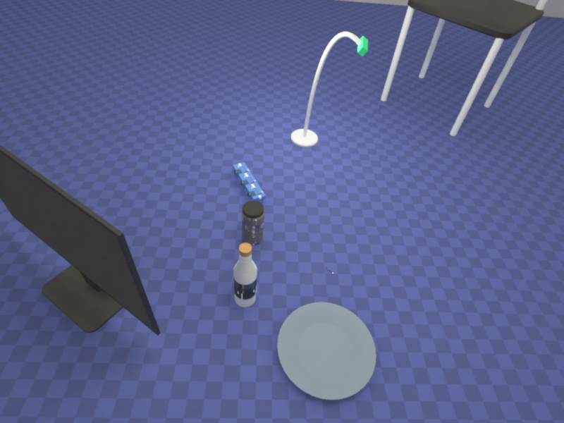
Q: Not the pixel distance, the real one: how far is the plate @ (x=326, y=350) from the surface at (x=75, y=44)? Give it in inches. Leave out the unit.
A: 81.3
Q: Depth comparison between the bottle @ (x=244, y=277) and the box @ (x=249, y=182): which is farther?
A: box
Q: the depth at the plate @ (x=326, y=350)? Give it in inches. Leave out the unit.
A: 37.8
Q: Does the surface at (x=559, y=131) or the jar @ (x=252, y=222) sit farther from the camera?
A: surface at (x=559, y=131)
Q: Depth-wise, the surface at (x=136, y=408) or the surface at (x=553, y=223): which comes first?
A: surface at (x=136, y=408)
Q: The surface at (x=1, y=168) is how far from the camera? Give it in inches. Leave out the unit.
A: 30.9
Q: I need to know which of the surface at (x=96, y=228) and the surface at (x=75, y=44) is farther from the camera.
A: surface at (x=75, y=44)
